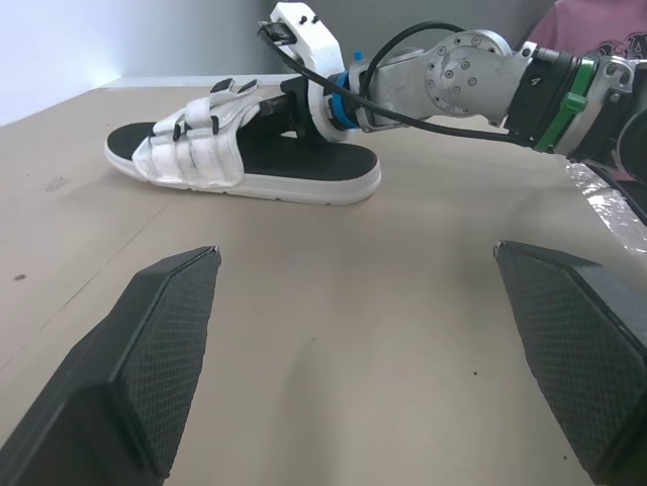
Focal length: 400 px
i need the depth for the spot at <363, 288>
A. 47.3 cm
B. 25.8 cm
B
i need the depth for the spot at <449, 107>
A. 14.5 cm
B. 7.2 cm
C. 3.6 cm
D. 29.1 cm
D
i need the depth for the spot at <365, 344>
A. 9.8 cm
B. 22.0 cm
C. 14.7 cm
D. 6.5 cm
B
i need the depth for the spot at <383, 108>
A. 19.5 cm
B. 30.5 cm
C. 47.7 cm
B
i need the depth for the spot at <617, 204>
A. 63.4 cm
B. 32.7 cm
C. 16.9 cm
B
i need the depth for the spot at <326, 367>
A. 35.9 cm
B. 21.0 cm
B
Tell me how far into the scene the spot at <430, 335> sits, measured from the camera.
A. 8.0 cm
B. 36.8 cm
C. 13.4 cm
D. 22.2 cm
D
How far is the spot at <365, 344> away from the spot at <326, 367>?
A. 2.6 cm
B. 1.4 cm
A
